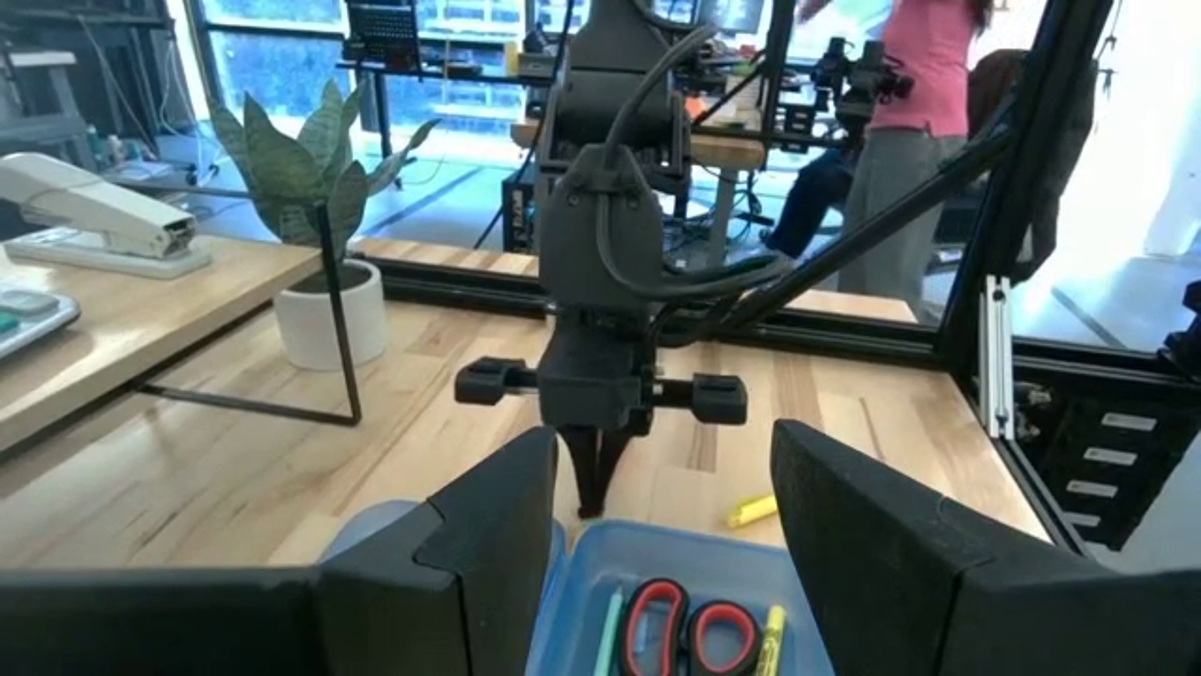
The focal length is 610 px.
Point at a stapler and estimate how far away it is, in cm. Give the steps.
Location: (132, 233)
Edge pixels: (18, 205), (193, 230)
Size in the image = √((193 − 18)² + (230 − 205)²) = 177 px
Physical size ≈ 10.0 cm
Distance from the camera = focal length × physical size ÷ size in the image = 610 × 10.0 ÷ 177 = 34.5 cm
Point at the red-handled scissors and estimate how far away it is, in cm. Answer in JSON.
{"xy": [661, 590], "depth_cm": 35.0}
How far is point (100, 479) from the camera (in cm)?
41.7
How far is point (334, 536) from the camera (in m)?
0.385
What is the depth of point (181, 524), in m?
0.385
